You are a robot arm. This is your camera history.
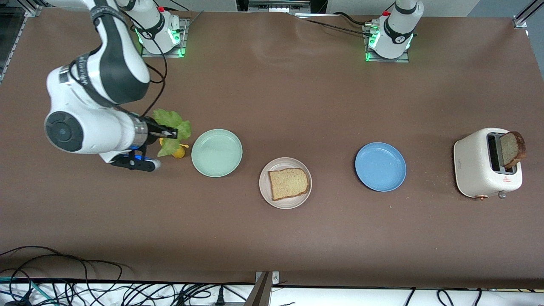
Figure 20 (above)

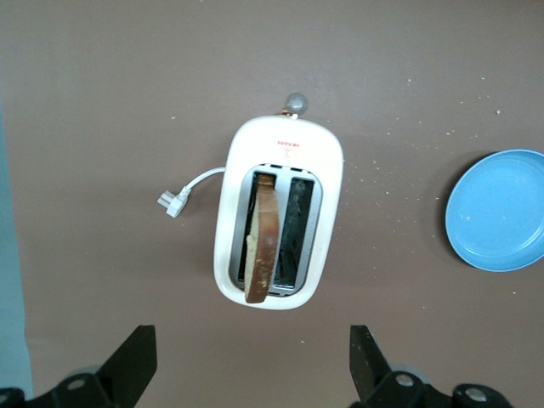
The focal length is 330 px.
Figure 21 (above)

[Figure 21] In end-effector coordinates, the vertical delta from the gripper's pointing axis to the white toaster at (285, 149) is 11 centimeters up.
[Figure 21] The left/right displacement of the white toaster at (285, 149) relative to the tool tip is 2 centimeters to the right.
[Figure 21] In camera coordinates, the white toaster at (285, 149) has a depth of 34 centimeters.
